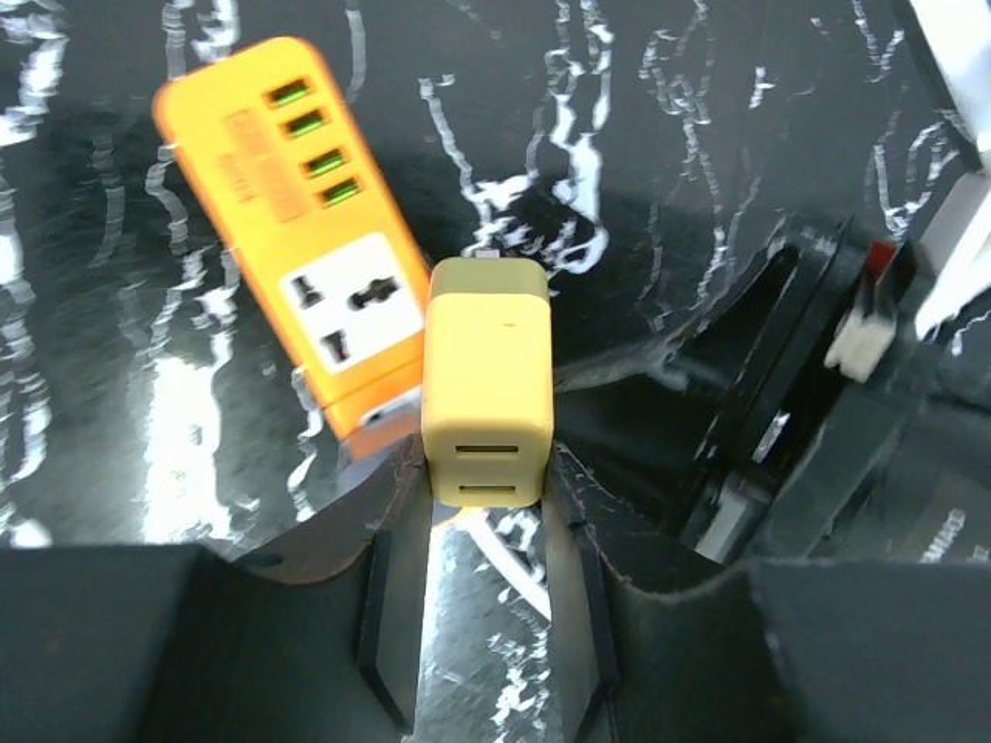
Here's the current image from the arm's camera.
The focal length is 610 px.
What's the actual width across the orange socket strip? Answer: 50 mm.
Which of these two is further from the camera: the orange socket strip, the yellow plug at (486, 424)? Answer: The orange socket strip.
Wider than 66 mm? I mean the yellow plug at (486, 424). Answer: No.
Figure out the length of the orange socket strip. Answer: 114 mm.
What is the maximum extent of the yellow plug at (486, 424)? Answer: 56 mm.
